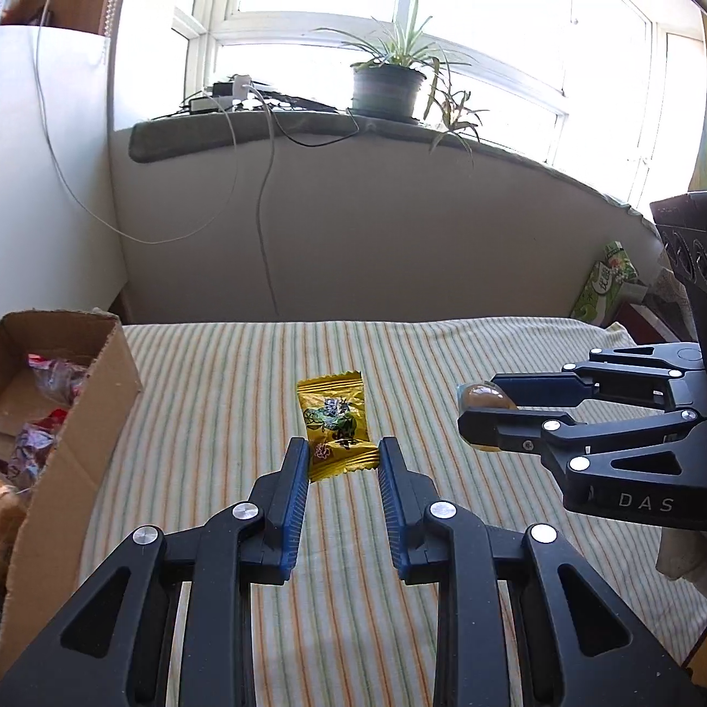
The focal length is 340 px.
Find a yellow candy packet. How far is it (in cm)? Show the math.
Pixel: (334, 418)
Edge pixels: (306, 431), (366, 419)
Span in pixels = sqrt((366 - 306)^2 + (431 - 419)^2) = 61 px
Actual span: about 2.3 cm
Distance = focal length * actual span / span in pixels = 340 * 2.3 / 61 = 12.8 cm
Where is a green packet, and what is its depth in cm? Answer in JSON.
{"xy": [609, 282], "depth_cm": 69.2}
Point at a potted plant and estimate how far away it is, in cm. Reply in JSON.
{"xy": [389, 89], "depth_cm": 44.8}
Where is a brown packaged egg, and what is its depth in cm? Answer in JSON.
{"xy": [483, 395], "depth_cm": 15.8}
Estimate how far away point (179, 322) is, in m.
0.667
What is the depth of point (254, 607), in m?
0.133
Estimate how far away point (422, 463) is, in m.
0.213
